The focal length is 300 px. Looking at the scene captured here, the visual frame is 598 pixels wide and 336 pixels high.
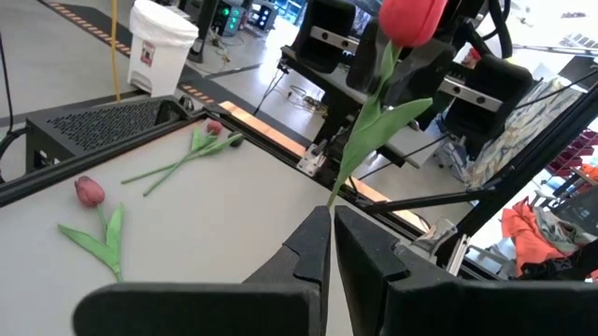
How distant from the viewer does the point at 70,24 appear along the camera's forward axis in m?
2.741

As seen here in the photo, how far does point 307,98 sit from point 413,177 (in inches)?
60.70

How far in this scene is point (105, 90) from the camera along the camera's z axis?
2214mm

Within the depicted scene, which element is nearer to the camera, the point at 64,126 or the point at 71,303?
the point at 71,303

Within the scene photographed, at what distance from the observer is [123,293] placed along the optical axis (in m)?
0.036

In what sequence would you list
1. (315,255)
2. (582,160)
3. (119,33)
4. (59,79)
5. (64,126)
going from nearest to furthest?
(315,255) → (64,126) → (59,79) → (119,33) → (582,160)

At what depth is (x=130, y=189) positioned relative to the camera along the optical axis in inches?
19.86

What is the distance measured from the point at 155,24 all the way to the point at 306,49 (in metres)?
2.245

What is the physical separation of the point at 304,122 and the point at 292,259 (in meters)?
3.285

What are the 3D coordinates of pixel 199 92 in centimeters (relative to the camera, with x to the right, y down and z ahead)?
(-94.4, -72.7, 280.6)

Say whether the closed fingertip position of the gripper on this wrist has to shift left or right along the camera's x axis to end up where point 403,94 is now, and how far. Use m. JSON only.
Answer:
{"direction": "right", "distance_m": 0.063}

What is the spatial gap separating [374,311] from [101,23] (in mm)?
3940

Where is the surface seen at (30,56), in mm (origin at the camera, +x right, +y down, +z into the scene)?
(-1904, -807, 2111)

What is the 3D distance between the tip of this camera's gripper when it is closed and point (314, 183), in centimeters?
68.6

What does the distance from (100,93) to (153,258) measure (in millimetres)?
2213

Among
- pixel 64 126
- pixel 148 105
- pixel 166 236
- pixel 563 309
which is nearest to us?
pixel 563 309

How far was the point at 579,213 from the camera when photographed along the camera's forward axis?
263.7 centimetres

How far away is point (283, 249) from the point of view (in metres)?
0.073

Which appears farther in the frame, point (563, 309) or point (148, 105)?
point (148, 105)

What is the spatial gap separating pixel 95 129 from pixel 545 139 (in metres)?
1.247

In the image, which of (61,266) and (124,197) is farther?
(124,197)

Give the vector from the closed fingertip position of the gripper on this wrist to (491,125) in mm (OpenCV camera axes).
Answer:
(143, -56, 133)

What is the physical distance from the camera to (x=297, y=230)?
0.085 metres

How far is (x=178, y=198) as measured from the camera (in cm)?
54.1

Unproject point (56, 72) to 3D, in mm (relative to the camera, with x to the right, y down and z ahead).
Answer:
(-1718, -695, 2105)

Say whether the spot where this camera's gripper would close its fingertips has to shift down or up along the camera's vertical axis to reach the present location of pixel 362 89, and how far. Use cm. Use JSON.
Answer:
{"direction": "up", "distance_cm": 8.6}

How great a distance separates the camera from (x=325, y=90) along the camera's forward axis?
122.9cm
